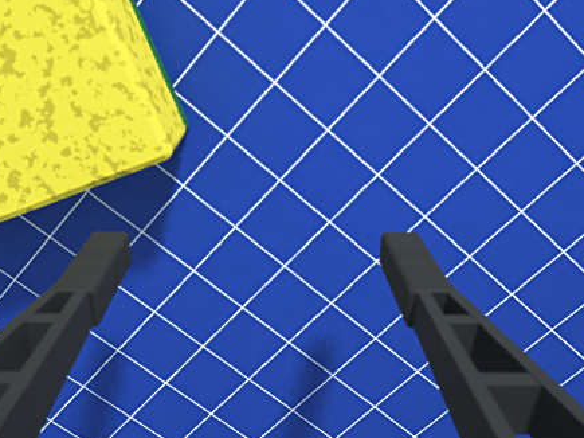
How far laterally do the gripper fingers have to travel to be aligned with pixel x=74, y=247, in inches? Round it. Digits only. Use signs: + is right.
-3
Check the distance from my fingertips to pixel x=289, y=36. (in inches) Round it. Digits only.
3
